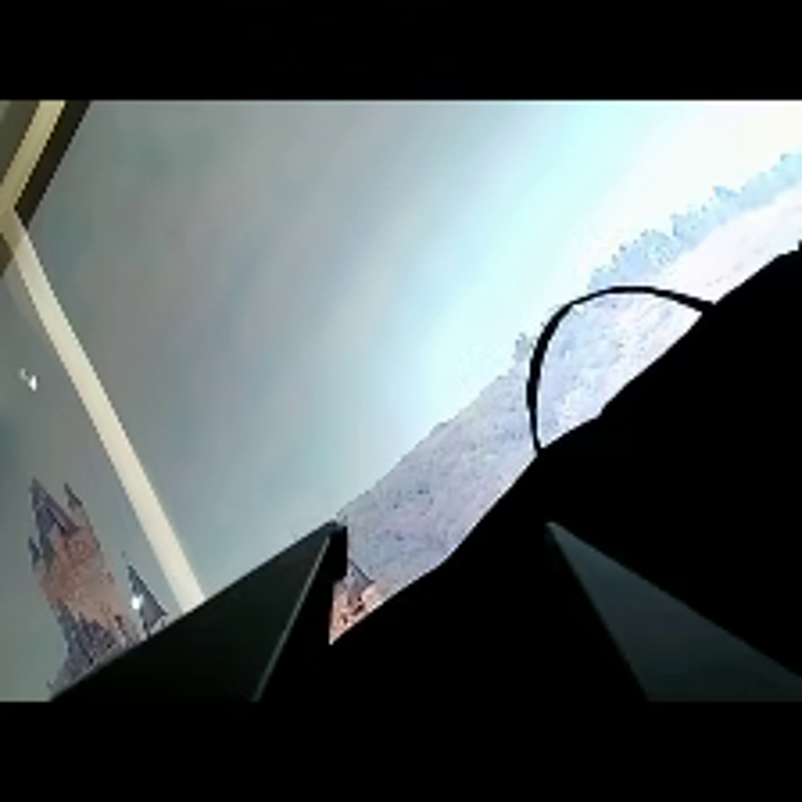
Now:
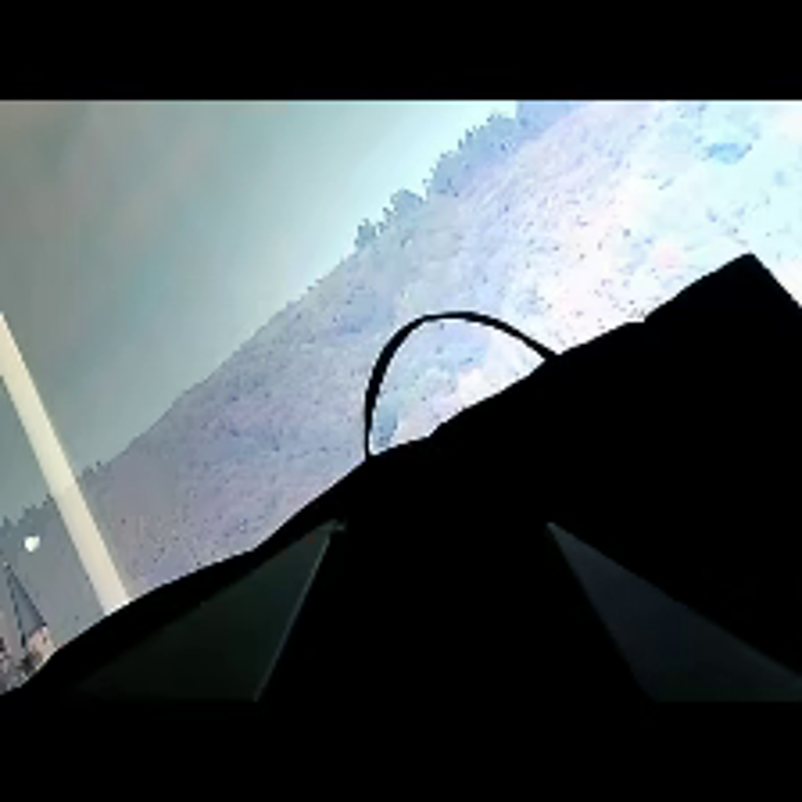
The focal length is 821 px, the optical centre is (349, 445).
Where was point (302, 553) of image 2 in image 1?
on the gripper
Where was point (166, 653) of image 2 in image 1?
on the gripper
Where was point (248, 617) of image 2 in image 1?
on the gripper
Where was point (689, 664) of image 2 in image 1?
on the gripper
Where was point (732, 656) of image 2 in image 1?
on the gripper
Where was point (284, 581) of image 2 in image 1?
on the gripper
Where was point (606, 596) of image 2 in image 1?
on the gripper
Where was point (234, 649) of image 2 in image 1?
on the gripper
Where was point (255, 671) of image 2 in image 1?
on the gripper
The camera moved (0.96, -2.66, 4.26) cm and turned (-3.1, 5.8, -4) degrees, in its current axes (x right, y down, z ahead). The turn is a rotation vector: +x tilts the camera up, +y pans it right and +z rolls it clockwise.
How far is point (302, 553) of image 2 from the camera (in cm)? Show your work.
Match in image 1: it moves with the camera, so can't triangulate
Estimated depth ≈ 15.1 cm
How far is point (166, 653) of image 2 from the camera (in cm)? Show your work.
Match in image 1: it moves with the camera, so can't triangulate
Estimated depth ≈ 11.2 cm
